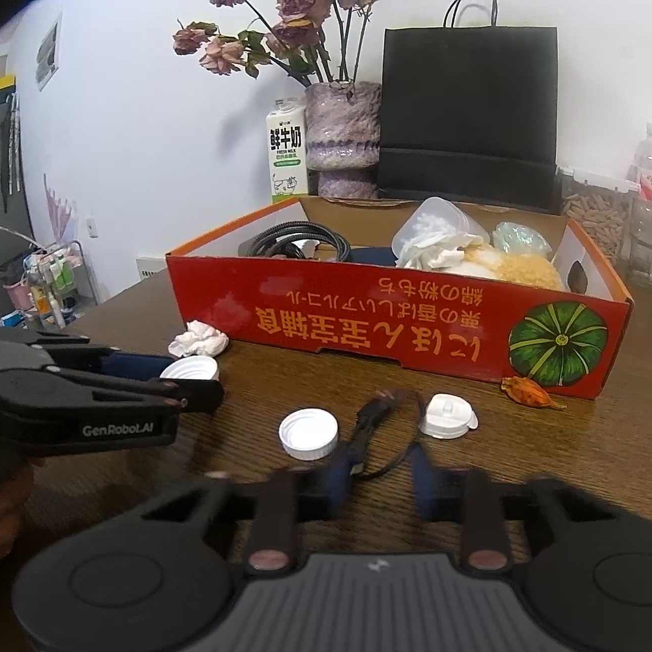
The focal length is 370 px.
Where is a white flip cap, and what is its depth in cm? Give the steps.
Position in the image: (447, 415)
Endpoints: (425, 411), (477, 425)
Size in the image = sqrt((477 - 425)**2 + (425 - 411)**2) = 54 px
Real size ~ 3.0 cm
Distance = focal length * real size / size in the image = 370 * 3.0 / 54 = 20.6 cm
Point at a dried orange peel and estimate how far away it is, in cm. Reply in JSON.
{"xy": [530, 392], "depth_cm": 20.7}
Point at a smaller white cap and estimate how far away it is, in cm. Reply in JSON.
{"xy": [308, 433], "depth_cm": 18.6}
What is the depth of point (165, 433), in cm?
14.3
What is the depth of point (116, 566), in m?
0.04
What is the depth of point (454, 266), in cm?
26.0
